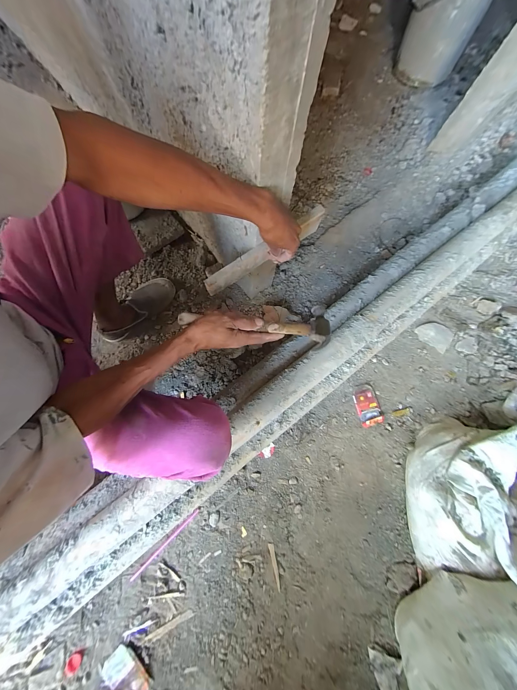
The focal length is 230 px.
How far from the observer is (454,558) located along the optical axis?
56.8cm

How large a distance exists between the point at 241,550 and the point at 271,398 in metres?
0.472

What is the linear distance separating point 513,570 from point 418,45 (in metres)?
1.884

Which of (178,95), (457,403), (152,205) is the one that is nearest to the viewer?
(152,205)

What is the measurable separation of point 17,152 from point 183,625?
984mm

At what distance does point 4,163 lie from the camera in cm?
18.6

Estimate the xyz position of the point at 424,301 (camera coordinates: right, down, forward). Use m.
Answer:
(0.501, -0.132, 0.684)

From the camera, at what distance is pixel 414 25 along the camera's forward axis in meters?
0.962

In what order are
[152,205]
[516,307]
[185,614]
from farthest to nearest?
[516,307] → [185,614] → [152,205]

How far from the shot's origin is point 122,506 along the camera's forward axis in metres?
0.484

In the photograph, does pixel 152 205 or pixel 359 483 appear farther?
pixel 359 483

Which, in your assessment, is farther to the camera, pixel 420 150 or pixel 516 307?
pixel 420 150

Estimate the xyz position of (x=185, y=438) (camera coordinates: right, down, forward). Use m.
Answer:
(-0.110, 0.141, 0.342)

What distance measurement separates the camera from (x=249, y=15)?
7.95 inches

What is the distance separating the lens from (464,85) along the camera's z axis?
108.0 centimetres

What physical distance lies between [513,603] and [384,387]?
51.9 centimetres

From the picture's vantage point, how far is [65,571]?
0.447 m

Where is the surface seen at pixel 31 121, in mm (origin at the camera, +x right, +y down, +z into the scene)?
(-192, -188, 191)

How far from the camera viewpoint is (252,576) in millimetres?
624

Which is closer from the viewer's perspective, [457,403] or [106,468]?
[106,468]

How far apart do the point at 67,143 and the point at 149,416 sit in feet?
1.134

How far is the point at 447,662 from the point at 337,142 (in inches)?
64.84

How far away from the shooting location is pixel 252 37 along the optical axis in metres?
0.212
